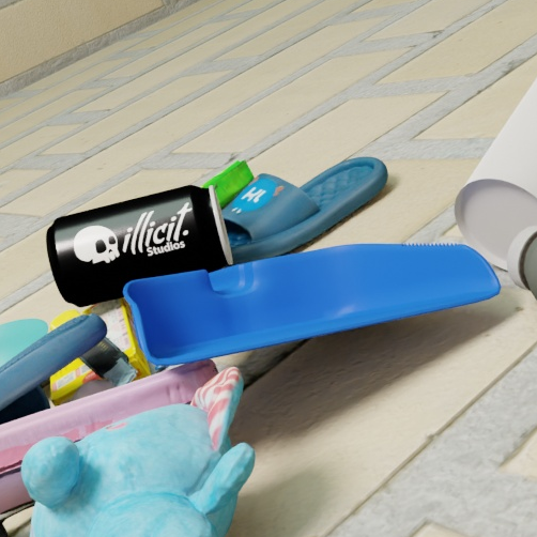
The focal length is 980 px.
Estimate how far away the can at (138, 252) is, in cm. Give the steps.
Edges: (50, 267), (224, 223)
Real span across the view ≈ 15.4 cm
Apparent span = √((224 - 50)² + (267 - 223)²) = 179 px
Distance from the camera = focal length · real span / apparent span = 980 · 15.4 / 179 = 84.3 cm
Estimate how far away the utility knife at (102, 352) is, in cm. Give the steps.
Edges: (73, 316), (122, 385)
Real span across the view ≈ 6.5 cm
Apparent span = √((122 - 73)² + (385 - 316)²) = 85 px
Distance from the camera = focal length · real span / apparent span = 980 · 6.5 / 85 = 74.9 cm
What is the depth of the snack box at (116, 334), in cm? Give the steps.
Edges: (48, 398), (150, 365)
Real span across the view ≈ 8.9 cm
Apparent span = √((150 - 48)² + (398 - 365)²) = 107 px
Distance from the camera = focal length · real span / apparent span = 980 · 8.9 / 107 = 81.5 cm
